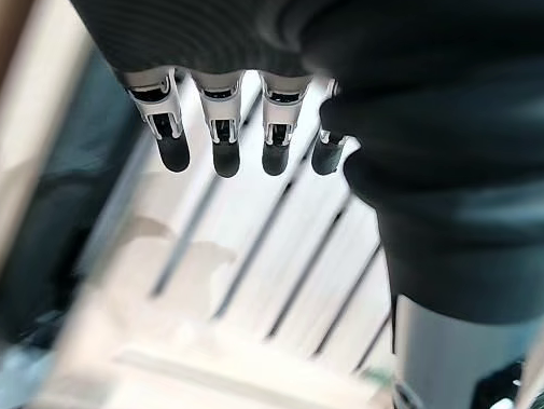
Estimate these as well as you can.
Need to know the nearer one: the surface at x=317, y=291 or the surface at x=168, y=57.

The surface at x=168, y=57.

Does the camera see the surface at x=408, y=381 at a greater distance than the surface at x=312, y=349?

No.

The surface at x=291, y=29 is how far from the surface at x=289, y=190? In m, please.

0.294 m.

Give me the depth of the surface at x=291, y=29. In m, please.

0.062 m.

